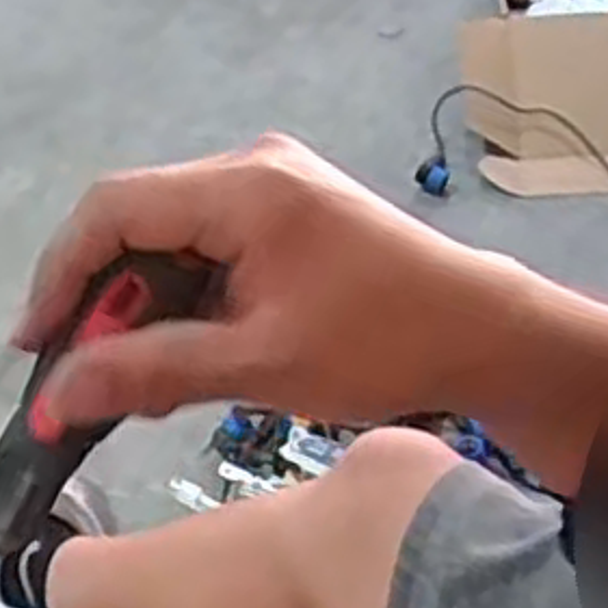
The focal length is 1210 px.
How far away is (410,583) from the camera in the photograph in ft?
2.174

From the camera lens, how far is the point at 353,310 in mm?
335

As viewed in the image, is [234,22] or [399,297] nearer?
[399,297]

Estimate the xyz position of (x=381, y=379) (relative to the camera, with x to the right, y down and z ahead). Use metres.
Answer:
(0.022, 0.022, 0.346)

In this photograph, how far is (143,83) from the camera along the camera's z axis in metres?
1.649

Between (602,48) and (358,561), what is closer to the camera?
(358,561)

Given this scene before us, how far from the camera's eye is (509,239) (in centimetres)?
148.9

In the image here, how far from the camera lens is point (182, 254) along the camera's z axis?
33.1 centimetres

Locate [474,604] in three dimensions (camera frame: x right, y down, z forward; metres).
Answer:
(0.088, 0.155, 0.623)

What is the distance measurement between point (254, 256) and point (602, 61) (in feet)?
4.617

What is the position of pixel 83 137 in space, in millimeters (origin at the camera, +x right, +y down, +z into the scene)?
(-304, -231, 1697)

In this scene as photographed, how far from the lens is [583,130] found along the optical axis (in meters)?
1.599

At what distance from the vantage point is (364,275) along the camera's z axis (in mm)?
334

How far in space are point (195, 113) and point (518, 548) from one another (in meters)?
1.137

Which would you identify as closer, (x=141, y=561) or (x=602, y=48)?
(x=141, y=561)

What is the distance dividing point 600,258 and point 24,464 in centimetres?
118.6

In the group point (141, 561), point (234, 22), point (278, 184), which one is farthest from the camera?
point (234, 22)

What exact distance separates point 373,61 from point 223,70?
24.5 cm

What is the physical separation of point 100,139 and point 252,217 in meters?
1.393

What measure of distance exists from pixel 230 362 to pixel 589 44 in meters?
1.436

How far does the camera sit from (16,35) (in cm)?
197.2

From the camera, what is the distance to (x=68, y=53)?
6.438ft

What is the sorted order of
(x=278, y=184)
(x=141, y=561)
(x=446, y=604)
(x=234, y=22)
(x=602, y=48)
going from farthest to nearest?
1. (x=234, y=22)
2. (x=602, y=48)
3. (x=141, y=561)
4. (x=446, y=604)
5. (x=278, y=184)
